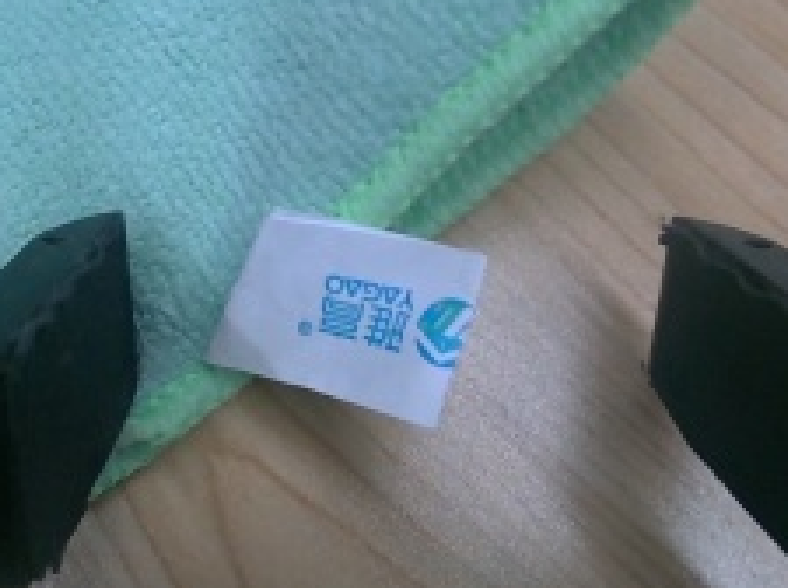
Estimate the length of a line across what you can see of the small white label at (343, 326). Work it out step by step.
True size ≈ 1.9 cm
Opposite edges: (325, 389), (372, 227)
Size in pixels = √((372 - 325)² + (389 - 227)²) = 169 px
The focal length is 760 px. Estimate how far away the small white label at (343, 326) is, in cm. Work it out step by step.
Depth = focal length · true size / size in pixels = 760 · 1.9 / 169 = 8.5 cm
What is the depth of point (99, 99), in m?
0.100
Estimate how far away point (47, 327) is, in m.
0.067
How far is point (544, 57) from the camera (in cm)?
9.9
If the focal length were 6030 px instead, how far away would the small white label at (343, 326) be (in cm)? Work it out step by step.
Depth = focal length · true size / size in pixels = 6030 · 1.9 / 169 = 67.8 cm
